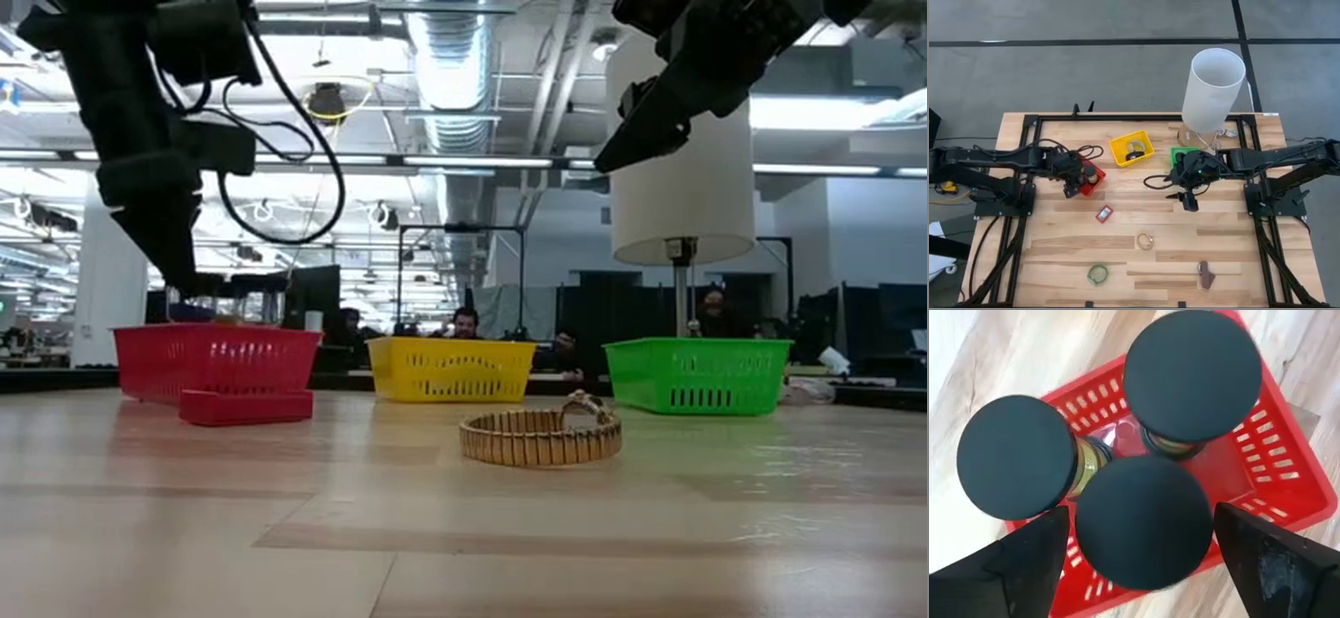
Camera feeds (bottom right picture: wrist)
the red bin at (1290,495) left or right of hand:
Right.
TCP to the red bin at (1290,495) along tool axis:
36 millimetres.
